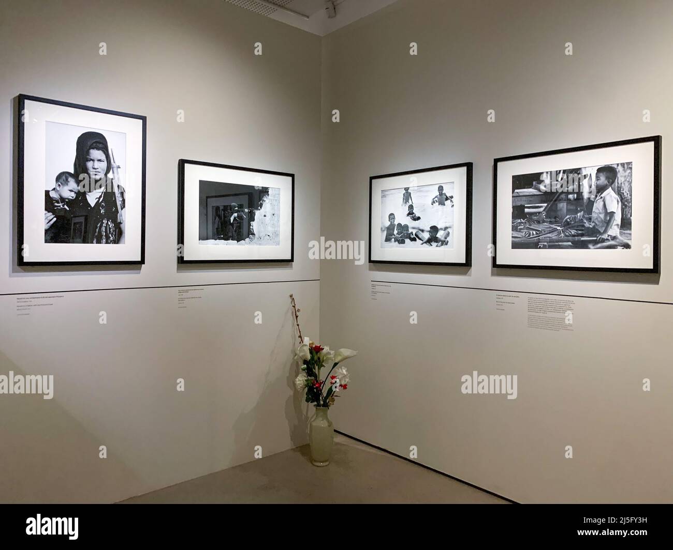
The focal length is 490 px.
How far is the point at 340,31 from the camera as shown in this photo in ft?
11.7

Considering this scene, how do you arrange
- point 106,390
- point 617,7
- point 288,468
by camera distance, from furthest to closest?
point 288,468 > point 106,390 > point 617,7

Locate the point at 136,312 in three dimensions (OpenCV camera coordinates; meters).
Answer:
(-1.12, 0.21, 2.76)

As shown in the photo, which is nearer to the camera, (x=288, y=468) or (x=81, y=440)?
(x=81, y=440)

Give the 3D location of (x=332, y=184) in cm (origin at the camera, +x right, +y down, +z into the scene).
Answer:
(-3, -67, 364)

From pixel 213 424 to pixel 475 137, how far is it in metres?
2.34

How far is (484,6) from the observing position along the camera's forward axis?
2746mm

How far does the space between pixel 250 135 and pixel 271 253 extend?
79 centimetres

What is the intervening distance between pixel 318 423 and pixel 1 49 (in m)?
2.62

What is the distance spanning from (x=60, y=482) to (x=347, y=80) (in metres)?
3.04

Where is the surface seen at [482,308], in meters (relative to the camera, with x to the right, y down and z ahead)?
(0.82, 0.19, 2.78)

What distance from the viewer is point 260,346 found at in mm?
3324

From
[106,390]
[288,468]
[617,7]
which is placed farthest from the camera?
[288,468]

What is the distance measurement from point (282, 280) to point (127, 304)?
1065mm

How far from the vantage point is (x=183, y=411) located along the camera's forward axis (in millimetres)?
2961

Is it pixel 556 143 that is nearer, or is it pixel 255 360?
pixel 556 143

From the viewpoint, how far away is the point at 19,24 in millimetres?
2354

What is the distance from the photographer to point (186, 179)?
2.92m

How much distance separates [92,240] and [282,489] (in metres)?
1.75

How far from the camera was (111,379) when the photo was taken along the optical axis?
267 cm

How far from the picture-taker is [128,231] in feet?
8.85

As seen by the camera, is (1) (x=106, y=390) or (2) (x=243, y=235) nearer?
(1) (x=106, y=390)

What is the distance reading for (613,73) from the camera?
225 cm
